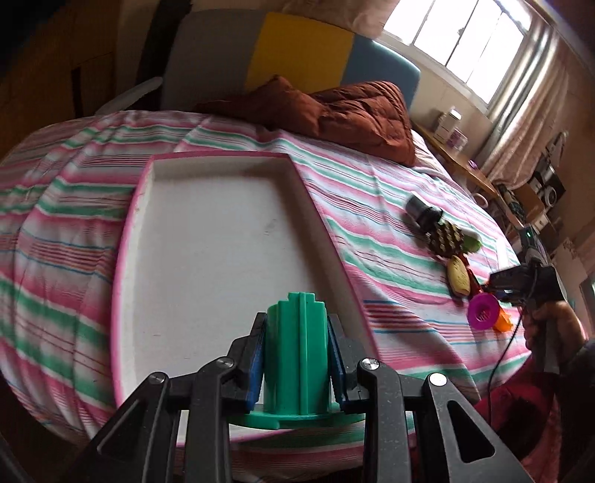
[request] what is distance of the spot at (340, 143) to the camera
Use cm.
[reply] 44.1 cm
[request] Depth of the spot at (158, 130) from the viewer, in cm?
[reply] 30.8 cm
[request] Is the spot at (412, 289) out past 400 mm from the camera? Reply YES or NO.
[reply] NO
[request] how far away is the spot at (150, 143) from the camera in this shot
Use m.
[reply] 0.286 m
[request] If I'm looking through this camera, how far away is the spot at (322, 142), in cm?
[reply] 42.7 cm
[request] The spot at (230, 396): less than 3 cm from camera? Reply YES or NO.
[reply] NO
